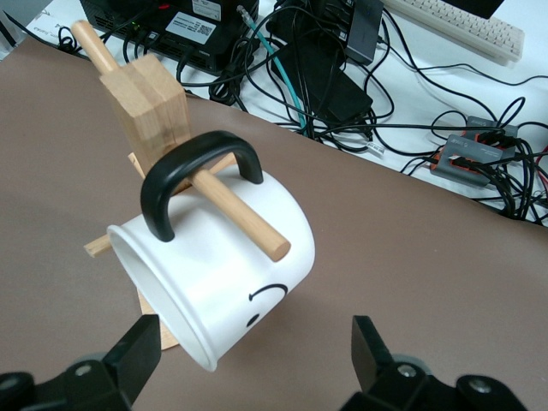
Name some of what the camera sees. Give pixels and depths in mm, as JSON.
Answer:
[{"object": "cup", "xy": [225, 278], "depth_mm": 155}]

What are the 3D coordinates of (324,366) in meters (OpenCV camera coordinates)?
(0.061, 0.200, 0.418)

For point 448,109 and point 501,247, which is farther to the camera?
point 448,109

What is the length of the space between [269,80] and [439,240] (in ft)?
1.291

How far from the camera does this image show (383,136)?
58.6 cm

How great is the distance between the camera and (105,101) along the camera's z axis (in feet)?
1.738

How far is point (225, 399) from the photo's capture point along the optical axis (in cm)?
38.9

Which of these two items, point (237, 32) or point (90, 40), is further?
point (237, 32)

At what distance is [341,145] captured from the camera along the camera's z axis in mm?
563

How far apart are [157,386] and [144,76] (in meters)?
0.373

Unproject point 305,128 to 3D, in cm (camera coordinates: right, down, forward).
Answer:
(4.8, -13.4, 55.4)

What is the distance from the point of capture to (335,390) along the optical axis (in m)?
0.409

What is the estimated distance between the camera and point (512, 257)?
51.8 cm

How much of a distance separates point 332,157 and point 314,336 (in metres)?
0.280

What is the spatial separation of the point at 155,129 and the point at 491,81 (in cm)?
76.5

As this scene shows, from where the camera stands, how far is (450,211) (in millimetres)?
536

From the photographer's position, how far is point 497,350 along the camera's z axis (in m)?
0.456

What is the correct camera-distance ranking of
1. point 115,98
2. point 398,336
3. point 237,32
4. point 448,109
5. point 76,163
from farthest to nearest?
1. point 448,109
2. point 237,32
3. point 76,163
4. point 398,336
5. point 115,98
